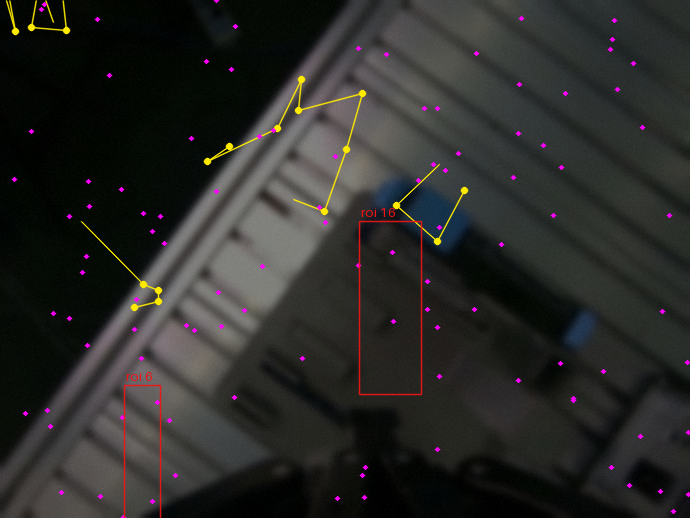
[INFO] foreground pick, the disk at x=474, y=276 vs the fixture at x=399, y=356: the disk
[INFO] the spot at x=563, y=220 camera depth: 351 mm
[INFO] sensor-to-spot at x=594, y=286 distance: 350 mm
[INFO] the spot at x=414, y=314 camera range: 339 mm
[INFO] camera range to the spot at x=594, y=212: 352 mm
